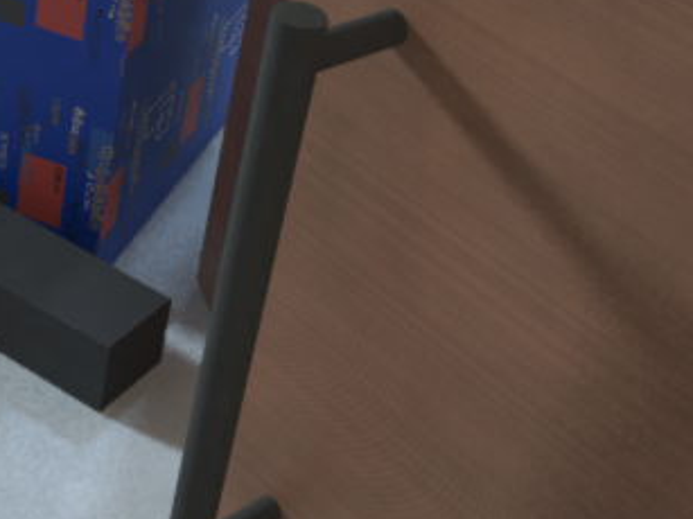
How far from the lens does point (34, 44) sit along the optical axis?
1.676 feet

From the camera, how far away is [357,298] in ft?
1.088

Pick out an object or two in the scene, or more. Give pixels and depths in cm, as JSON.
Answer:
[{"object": "block", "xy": [21, 289], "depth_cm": 51.0}]

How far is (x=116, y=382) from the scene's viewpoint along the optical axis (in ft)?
1.687

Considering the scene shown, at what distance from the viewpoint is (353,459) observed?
1.152ft

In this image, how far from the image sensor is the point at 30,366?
52.2 cm

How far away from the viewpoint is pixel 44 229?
0.540 m

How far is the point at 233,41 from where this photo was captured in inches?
25.27

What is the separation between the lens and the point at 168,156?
604 mm
